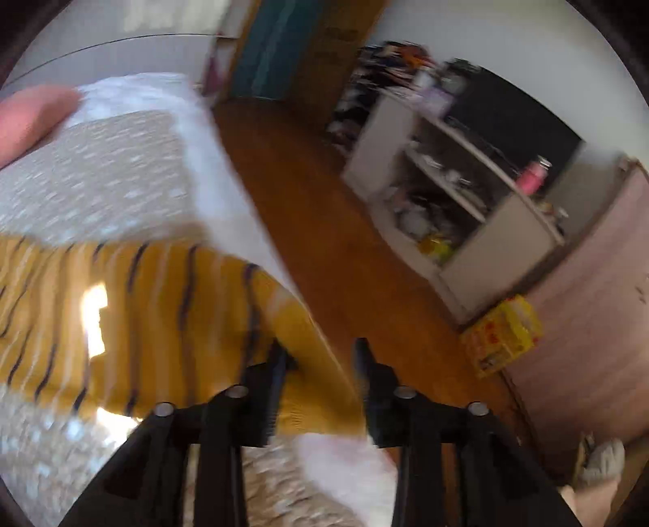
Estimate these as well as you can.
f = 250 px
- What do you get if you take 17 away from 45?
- 28.
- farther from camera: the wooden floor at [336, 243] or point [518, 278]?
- The wooden floor at [336, 243]
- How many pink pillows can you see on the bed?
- I can see one pink pillow.
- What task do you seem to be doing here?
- I seem to be handling the striped cloth on the bed, perhaps to fold or spread it.
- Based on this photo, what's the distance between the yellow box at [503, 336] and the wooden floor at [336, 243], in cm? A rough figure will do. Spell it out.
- Eighty-two centimetres
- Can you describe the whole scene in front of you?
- I'm looking at a bedroom, tilted in my view, with a bed on the left and a wooden floor running past it. A yellow striped cloth lies across the bed, and on the far side of the room there is a cluttered white cabinet with a dark screen on top. My two black gripper fingers are at the bottom of the view.
